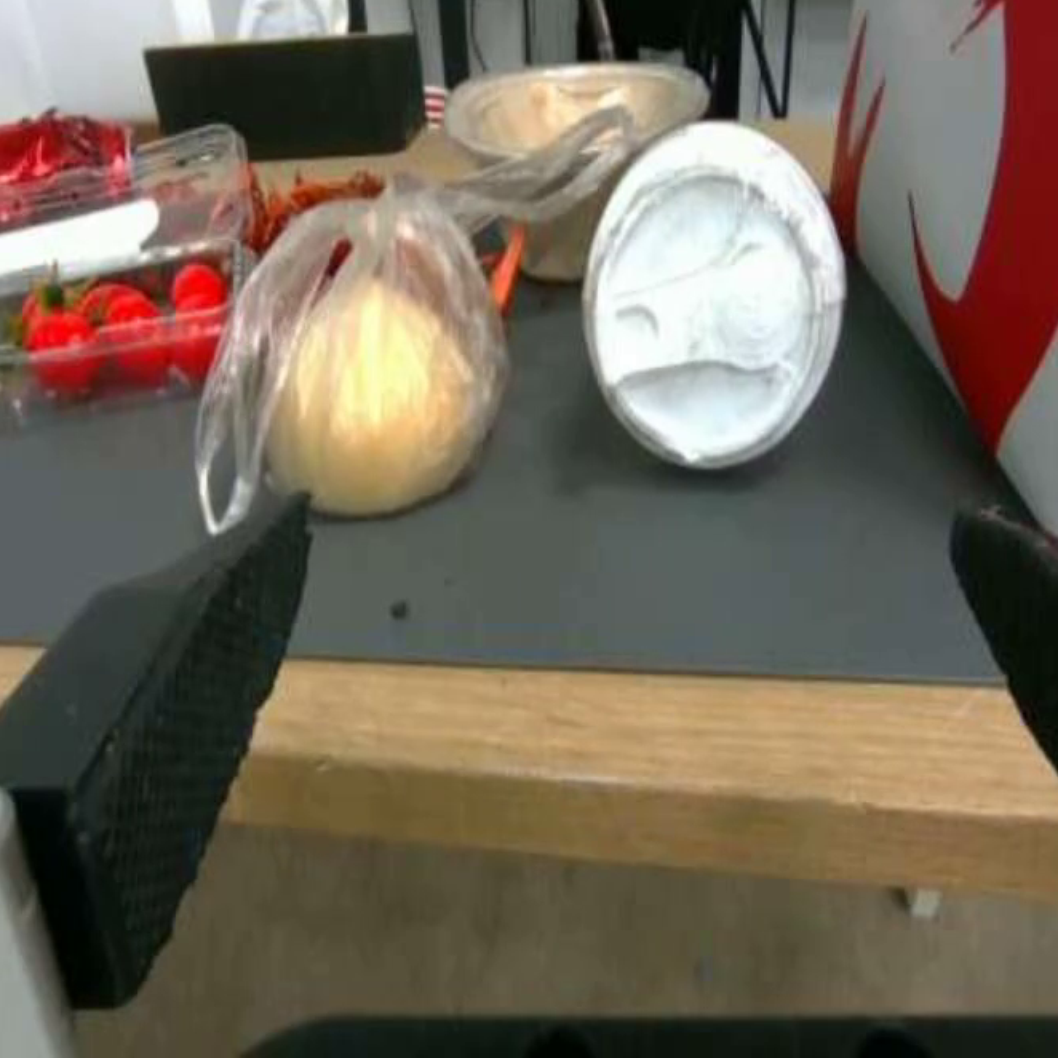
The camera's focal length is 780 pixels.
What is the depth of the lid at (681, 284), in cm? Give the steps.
True span ~ 8.5 cm
Edges: (591, 254), (836, 336)
Span in pixels = sqrt((836 - 591)**2 + (336 - 254)**2) = 258 px
Distance = focal length * true span / span in pixels = 780 * 8.5 / 258 = 25.7 cm
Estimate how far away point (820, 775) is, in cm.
18.7
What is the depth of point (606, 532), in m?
0.263
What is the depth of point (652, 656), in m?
0.219
